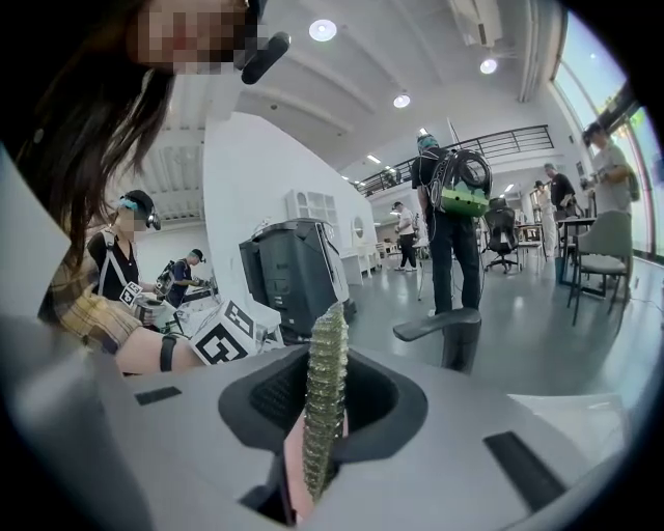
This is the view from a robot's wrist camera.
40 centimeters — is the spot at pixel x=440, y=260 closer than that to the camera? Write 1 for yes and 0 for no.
0

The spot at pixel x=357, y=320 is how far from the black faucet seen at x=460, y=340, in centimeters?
The distance separating the black faucet seen at x=460, y=340 and the spot at pixel x=357, y=320 is roughly 149.7 centimeters.

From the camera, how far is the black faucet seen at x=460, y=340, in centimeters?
The black faucet seen at x=460, y=340 sits 12.6 centimeters from the camera.

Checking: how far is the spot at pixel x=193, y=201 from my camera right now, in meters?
The spot at pixel x=193, y=201 appears at a camera distance of 2.549 meters.

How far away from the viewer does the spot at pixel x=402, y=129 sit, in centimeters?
Along the camera's viewing axis, the spot at pixel x=402, y=129 is 421.3 centimeters out.

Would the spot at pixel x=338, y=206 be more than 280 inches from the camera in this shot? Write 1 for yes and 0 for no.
0

